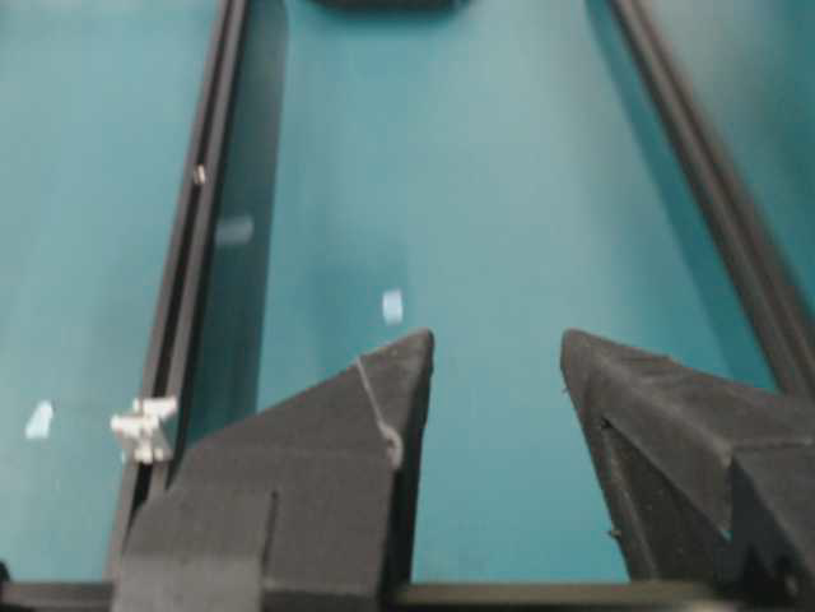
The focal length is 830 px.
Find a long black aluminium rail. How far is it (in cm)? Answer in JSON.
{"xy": [771, 298], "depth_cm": 40.7}
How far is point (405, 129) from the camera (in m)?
0.557
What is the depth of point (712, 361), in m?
0.433
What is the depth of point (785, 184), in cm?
52.1
